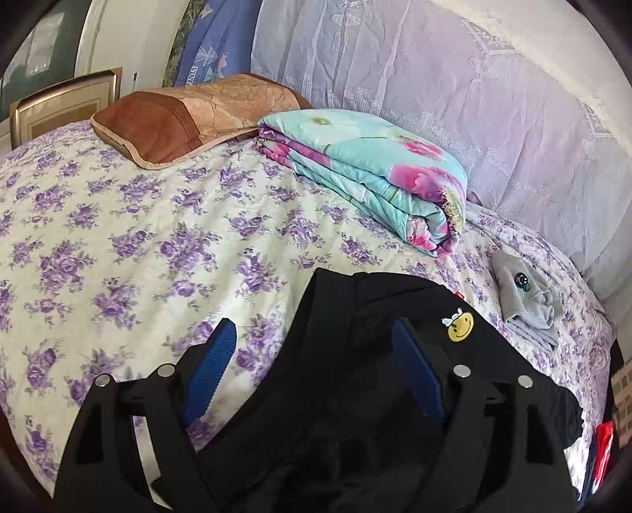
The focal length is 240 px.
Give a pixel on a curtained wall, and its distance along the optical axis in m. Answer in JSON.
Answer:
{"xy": [453, 78], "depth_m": 0.468}

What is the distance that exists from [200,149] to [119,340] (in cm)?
35.9

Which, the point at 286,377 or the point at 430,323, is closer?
the point at 286,377

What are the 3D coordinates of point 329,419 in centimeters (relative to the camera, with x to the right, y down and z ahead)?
(1.1, 11.4, 14.4)

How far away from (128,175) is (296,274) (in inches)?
12.13

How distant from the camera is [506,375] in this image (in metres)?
0.25

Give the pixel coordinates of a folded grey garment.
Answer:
(526,296)

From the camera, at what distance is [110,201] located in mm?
234

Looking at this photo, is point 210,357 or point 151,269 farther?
point 151,269

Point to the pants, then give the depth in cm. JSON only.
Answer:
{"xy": [347, 354], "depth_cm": 19.0}

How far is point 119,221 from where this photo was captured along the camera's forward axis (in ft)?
0.72

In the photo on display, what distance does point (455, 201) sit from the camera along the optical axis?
1.149ft

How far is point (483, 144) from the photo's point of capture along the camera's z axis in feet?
1.75

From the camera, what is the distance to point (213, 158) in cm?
37.6

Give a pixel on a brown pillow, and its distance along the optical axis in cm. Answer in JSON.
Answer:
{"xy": [189, 118], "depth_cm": 34.6}

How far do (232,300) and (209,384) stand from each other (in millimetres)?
132

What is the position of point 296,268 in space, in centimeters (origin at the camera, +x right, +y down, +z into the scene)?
(-1.9, 1.0, 26.2)

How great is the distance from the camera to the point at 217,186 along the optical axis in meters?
0.32

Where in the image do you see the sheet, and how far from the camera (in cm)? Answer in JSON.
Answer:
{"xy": [118, 237], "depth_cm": 20.7}

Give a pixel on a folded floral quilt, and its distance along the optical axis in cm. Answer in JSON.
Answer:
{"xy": [367, 166], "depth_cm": 38.2}

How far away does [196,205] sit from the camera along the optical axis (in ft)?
0.91

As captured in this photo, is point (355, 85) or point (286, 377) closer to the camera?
point (286, 377)

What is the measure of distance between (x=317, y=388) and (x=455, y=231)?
323mm
